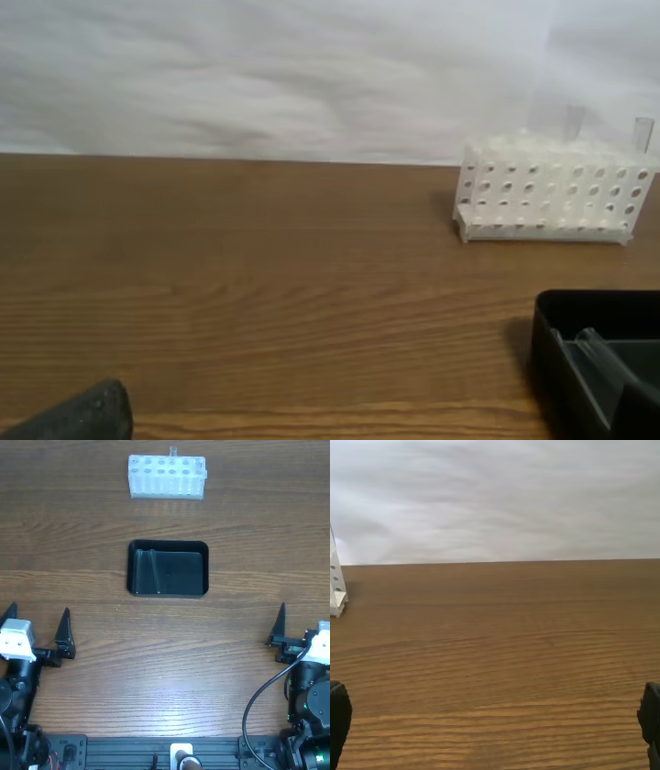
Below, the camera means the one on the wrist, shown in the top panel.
Figure out whether the rack at pixel (551, 194) lies left or right of the hand. Answer: Right
Distance from the jaw tips to the rack at pixel (551, 194) along the approach axis? Answer: 0.375m
